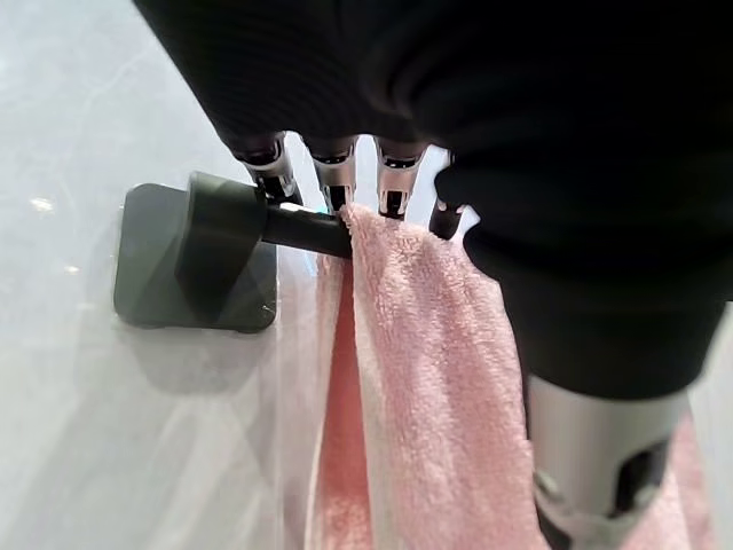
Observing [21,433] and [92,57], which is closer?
[21,433]

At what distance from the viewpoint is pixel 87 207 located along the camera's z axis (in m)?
0.167

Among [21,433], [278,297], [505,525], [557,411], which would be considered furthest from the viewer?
[278,297]

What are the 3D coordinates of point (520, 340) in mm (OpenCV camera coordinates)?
(25, 8, 61)

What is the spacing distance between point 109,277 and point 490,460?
0.194 meters

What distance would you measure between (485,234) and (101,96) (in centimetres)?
21.9

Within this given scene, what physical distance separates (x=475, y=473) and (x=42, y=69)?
0.283m

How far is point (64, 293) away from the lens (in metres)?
0.154

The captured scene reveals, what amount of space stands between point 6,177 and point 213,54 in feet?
0.521

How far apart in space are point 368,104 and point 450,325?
0.127 meters

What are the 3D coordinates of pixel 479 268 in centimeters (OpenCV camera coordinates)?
(1.9, -0.5, 6.5)

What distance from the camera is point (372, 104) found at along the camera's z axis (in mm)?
72

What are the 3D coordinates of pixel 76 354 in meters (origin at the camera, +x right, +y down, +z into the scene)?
(-0.124, 0.024, 0.150)

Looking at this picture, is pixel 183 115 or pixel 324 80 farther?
pixel 183 115

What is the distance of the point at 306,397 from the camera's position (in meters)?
0.192

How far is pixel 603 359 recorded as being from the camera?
51 mm

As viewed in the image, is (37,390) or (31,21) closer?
(37,390)

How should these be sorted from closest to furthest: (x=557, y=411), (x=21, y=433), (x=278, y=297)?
(x=557, y=411) < (x=21, y=433) < (x=278, y=297)

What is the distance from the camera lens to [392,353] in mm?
163

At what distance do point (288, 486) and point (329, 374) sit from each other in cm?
6.0

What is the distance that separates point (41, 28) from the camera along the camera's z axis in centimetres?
17.7

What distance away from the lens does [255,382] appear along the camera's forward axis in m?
0.183

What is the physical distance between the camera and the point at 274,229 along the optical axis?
0.144m
